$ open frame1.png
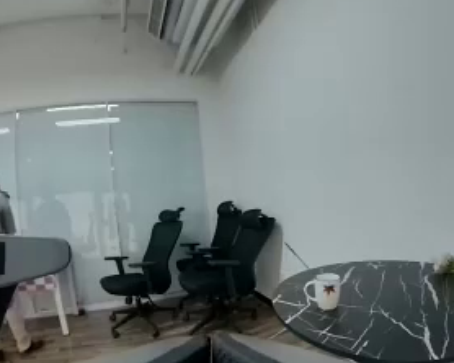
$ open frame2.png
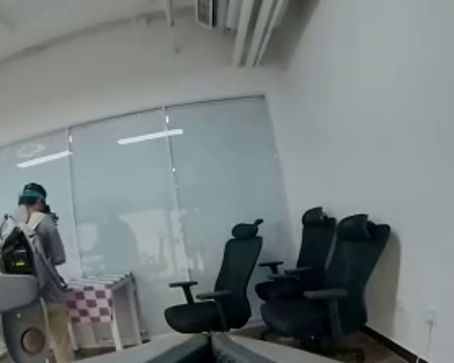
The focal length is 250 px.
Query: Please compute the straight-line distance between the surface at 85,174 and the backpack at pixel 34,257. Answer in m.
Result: Best guess: 1.34 m.
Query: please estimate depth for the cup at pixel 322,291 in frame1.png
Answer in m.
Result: Approximately 0.68 m.
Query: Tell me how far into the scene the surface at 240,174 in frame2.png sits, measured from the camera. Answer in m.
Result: Estimated at 2.64 m.
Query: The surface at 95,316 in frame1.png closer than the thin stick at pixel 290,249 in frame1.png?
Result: no
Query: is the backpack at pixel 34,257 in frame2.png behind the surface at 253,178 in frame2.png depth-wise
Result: no
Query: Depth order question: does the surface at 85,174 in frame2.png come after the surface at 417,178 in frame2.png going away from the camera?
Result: yes
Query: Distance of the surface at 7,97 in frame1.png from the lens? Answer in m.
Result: 2.41 m from the camera.
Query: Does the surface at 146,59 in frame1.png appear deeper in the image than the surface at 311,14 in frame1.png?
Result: yes
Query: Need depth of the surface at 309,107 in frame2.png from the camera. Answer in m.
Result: Roughly 2.35 m from the viewpoint.
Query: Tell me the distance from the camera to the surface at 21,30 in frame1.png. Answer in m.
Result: Roughly 2.53 m.
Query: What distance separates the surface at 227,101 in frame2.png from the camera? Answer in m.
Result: 2.79 m.
